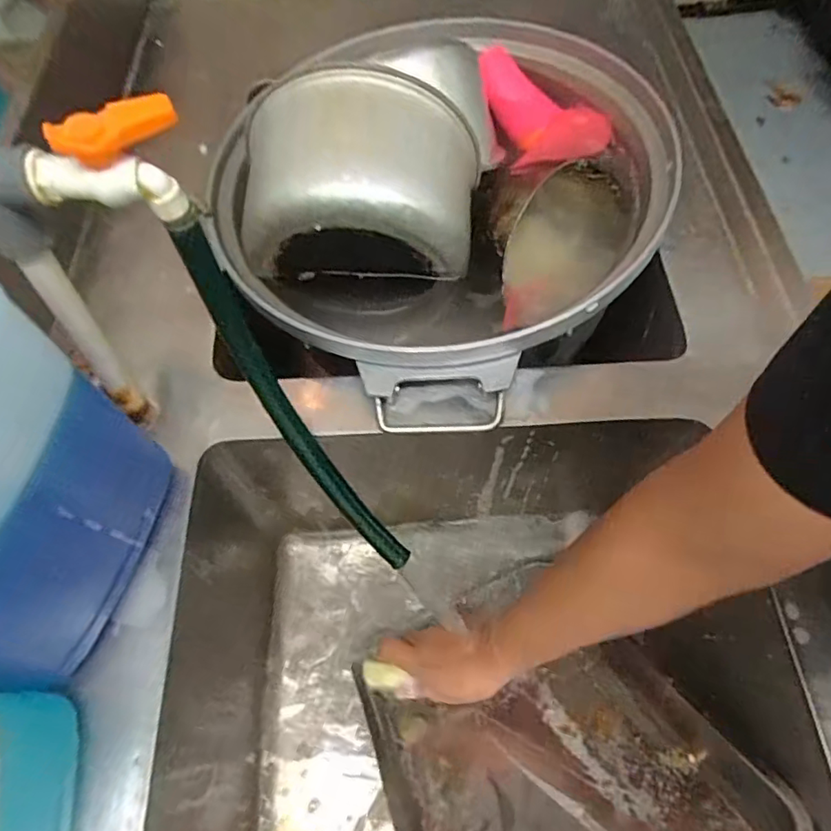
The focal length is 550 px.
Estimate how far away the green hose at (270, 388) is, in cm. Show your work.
Endpoints: (176, 229), (394, 569)
Physical size: about 32.1 cm
Apparent size = sqrt((394 - 176)^2 + (569 - 229)^2) = 404 px
Depth = focal length * physical size / apparent size = 550 * 32.1 / 404 = 43.7 cm
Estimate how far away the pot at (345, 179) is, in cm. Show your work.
Endpoints: (246, 175), (480, 175)
Physical size: about 21.7 cm
Apparent size = 480 - 246 = 234 px
Depth = focal length * physical size / apparent size = 550 * 21.7 / 234 = 51.0 cm
